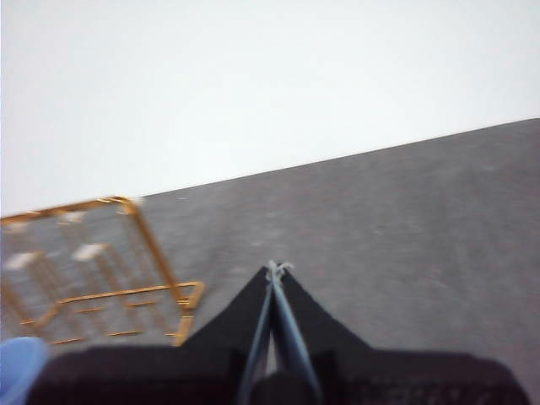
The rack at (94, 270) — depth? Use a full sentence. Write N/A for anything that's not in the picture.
From the lens, the rack at (94, 270) is about 623 mm away.
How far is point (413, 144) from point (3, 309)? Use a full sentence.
Point (413, 144) and point (3, 309) are 762 mm apart.
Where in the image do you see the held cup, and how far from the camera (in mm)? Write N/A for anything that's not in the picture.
N/A
